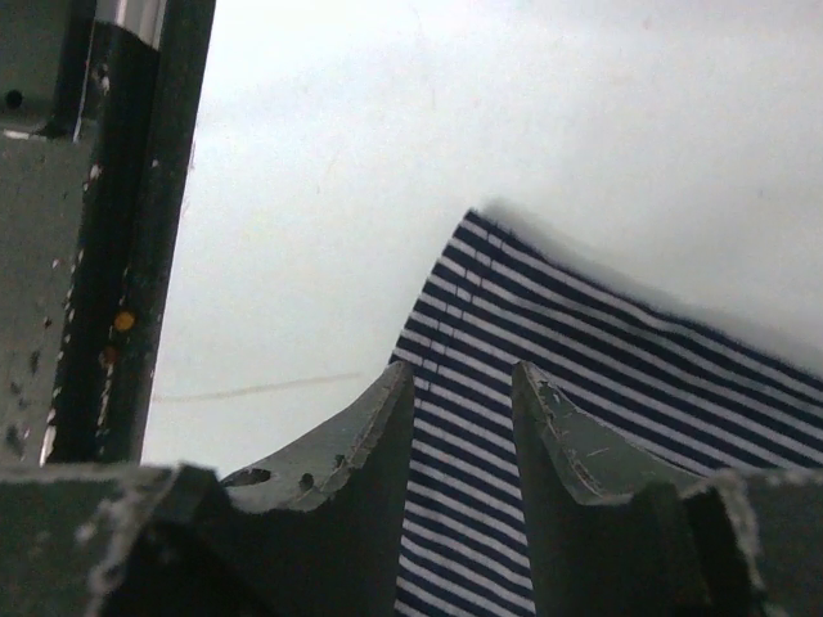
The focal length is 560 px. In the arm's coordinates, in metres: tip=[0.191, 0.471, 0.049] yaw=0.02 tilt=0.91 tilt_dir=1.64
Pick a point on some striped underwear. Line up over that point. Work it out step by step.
Striped underwear: at (702, 399)
Where the gripper would land: (469, 365)
Gap right in the image ~ 0.075 m
Gap up in the image ~ -0.010 m
Image right, in the arm's axes = (cos(yaw), sin(yaw)) = (cos(0.02), sin(0.02)) = (1.000, 0.020)
Image up, in the arm's axes = (-sin(yaw), cos(yaw)) = (-0.020, 1.000)
Move = gap right * image right + gap up * image up = 0.075 * (1.000, 0.020) + (-0.010) * (-0.020, 1.000) = (0.075, -0.009) m
Target = tip + move = (0.191, 0.471) + (0.075, -0.009) = (0.266, 0.462) m
Distance to move = sqrt(0.075**2 + (-0.009)**2) = 0.076 m
Lined up already (within 0.02 m)? 0.076 >= 0.02, so no
